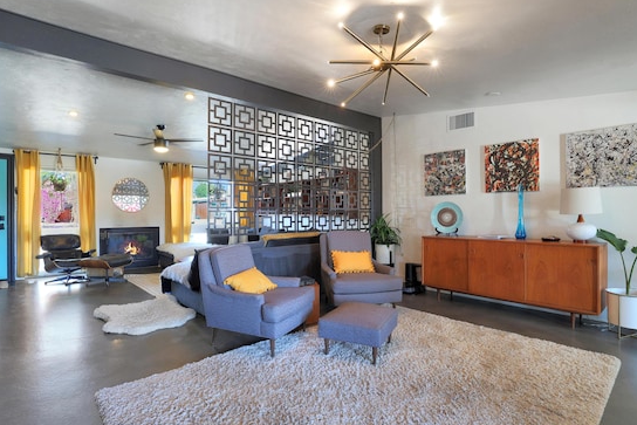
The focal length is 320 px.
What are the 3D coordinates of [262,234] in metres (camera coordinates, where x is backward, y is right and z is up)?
(-4.43, -0.76, -0.31)

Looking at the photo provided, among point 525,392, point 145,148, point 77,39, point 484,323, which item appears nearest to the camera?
point 525,392

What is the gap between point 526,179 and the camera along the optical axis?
14.4ft

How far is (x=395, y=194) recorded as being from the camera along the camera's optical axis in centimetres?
564

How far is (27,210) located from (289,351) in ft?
21.9

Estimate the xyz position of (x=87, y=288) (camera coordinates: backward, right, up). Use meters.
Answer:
(-5.53, -3.99, -1.32)

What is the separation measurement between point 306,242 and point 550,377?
120 inches

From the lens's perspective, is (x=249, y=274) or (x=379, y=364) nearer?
(x=379, y=364)

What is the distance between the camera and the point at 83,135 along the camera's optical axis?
564 centimetres

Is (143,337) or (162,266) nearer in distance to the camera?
(143,337)

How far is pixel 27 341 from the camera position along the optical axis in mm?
3205

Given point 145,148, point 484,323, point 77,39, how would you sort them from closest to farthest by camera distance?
1. point 77,39
2. point 484,323
3. point 145,148

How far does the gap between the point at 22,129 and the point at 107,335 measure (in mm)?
4081

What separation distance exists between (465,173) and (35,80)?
553 cm

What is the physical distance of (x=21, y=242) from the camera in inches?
249

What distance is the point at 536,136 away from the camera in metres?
4.33

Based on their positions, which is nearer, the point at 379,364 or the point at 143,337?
the point at 379,364

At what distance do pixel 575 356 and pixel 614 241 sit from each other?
147 cm

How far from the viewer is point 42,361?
9.06ft

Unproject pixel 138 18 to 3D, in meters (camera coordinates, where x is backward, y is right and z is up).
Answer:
(-2.59, -1.43, 1.55)

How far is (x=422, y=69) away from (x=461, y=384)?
3.04 meters

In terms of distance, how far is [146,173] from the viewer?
8080 mm

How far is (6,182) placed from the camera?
602 centimetres
